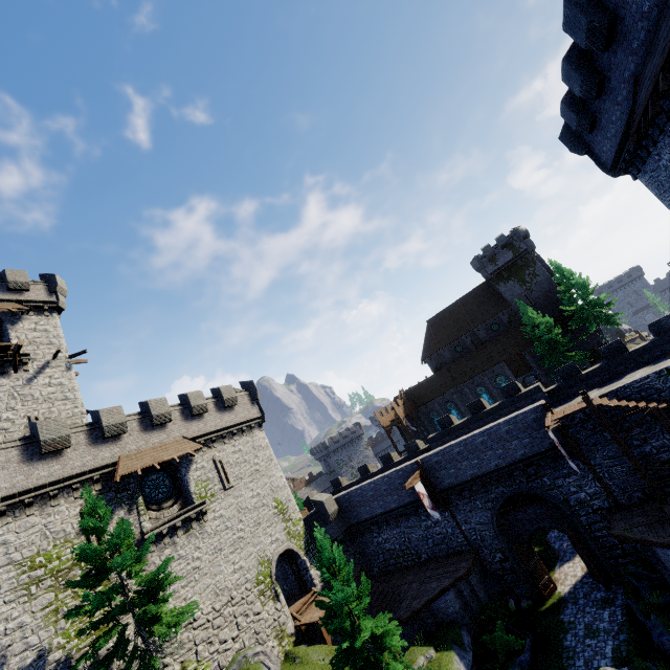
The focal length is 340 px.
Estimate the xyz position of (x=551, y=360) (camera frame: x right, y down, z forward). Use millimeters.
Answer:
(27285, 3237, 42281)

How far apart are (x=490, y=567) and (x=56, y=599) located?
25.8m

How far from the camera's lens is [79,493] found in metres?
18.6

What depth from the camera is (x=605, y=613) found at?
18406 millimetres

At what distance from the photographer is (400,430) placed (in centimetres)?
5016

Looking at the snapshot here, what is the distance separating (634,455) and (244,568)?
25.1 metres

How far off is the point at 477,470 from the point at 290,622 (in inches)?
643

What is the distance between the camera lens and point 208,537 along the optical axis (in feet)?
72.6

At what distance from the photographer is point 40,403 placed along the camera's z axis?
24234 millimetres

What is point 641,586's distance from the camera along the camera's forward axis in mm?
17516

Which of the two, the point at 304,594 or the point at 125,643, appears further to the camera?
the point at 304,594

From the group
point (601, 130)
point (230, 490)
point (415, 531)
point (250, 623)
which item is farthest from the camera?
point (415, 531)

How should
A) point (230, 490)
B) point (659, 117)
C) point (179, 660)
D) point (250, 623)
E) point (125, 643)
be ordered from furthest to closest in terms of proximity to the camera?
point (230, 490), point (250, 623), point (179, 660), point (125, 643), point (659, 117)

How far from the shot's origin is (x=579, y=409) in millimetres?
19094

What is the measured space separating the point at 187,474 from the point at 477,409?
2261 cm

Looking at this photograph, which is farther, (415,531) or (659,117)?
(415,531)

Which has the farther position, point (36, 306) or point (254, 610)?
point (36, 306)

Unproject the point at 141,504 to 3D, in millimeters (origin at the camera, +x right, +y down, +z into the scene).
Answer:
(-11720, 10259, 20328)

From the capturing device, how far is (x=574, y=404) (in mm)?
20531

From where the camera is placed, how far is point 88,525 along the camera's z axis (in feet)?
50.8

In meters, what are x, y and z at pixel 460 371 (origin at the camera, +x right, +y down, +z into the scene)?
(18.25, 5.27, 48.88)

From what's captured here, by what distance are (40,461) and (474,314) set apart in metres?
50.1

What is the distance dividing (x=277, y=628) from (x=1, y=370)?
25.8 m
